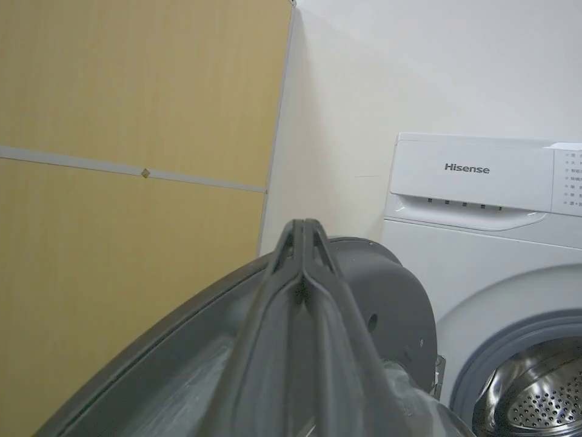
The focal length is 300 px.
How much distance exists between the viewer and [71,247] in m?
0.59

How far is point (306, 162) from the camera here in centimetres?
98.2

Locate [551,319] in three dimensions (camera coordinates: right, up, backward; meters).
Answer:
(0.336, -0.131, -0.356)

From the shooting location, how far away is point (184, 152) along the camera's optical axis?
2.516ft

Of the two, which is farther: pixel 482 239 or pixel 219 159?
pixel 219 159

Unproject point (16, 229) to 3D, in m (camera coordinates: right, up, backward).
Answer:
(-0.462, -0.018, -0.509)

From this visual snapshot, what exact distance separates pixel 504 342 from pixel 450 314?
0.07 metres

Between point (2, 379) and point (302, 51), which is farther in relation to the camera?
point (302, 51)

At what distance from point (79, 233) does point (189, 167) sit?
0.959 feet

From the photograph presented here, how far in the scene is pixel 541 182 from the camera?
35.8 centimetres

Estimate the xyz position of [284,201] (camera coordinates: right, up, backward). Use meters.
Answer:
(-0.025, 0.058, -1.030)

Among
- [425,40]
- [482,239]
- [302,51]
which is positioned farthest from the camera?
[302,51]

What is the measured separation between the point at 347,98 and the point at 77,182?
0.73m

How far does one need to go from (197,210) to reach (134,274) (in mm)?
228

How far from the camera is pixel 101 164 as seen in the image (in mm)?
607

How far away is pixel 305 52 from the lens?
965mm

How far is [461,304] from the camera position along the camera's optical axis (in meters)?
0.40

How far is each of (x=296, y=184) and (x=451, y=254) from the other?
2.162ft

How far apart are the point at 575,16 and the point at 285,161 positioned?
0.86 meters

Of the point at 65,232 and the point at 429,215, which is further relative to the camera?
the point at 65,232

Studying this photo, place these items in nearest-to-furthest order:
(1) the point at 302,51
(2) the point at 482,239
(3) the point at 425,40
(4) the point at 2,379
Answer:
(2) the point at 482,239
(4) the point at 2,379
(3) the point at 425,40
(1) the point at 302,51

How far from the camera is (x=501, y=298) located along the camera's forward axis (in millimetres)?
383

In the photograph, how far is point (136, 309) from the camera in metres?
0.75
